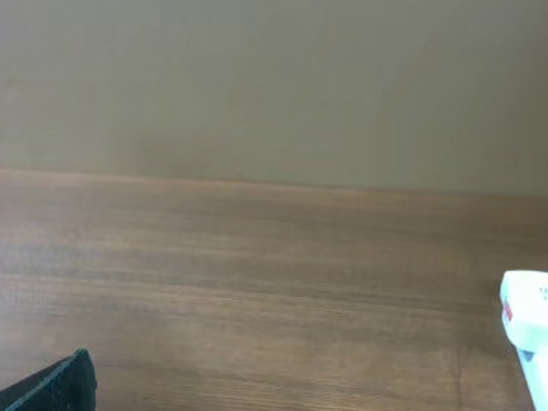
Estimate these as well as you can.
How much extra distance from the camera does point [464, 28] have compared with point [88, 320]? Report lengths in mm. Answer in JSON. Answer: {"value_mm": 113}
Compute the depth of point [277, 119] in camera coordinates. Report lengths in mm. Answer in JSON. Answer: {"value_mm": 618}
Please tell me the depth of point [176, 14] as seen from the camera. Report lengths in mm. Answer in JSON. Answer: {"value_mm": 585}
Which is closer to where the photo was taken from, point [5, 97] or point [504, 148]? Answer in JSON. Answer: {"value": "point [504, 148]"}
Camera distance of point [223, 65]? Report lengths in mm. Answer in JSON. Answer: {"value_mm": 601}
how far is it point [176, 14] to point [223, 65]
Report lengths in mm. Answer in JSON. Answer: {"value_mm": 76}
